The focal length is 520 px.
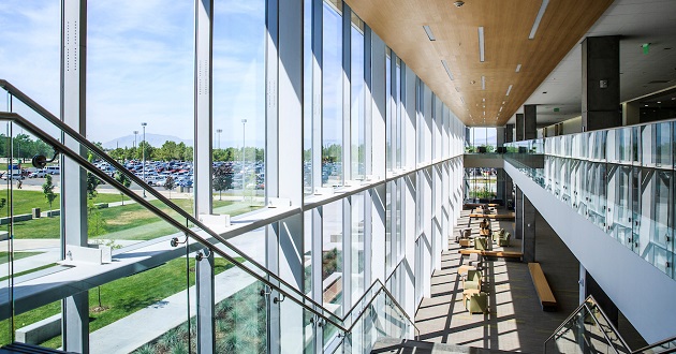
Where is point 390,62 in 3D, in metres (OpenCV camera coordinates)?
(1.27, -2.80, 12.81)

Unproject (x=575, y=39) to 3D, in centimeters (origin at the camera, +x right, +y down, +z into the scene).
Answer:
(426, -247, 938)

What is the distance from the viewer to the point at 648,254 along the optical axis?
4.57 meters

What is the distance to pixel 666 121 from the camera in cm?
441

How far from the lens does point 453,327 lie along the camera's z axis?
47.0ft

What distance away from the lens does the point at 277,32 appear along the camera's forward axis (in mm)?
6020

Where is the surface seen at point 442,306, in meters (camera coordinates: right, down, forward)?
(3.29, 4.07, 16.47)

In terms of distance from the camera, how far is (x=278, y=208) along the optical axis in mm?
5715

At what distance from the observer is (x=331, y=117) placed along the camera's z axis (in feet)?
27.3

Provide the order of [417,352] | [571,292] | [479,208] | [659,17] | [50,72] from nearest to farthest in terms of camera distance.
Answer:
[50,72] < [417,352] < [659,17] < [571,292] < [479,208]

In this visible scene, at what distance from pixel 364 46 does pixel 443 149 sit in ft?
51.1

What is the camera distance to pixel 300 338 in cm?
498

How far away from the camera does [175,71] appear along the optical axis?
4312 millimetres

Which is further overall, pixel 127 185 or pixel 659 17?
pixel 659 17

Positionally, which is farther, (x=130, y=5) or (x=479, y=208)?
(x=479, y=208)

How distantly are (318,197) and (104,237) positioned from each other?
395 centimetres

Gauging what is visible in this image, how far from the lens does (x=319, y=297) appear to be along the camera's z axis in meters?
7.14

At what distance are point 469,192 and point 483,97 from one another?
92.0 feet

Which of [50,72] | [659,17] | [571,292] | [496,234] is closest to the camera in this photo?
[50,72]

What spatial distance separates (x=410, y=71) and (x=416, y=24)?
751cm

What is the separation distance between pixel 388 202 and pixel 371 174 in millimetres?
1700

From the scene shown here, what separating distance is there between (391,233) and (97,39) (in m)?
10.0

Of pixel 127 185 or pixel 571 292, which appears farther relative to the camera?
pixel 571 292
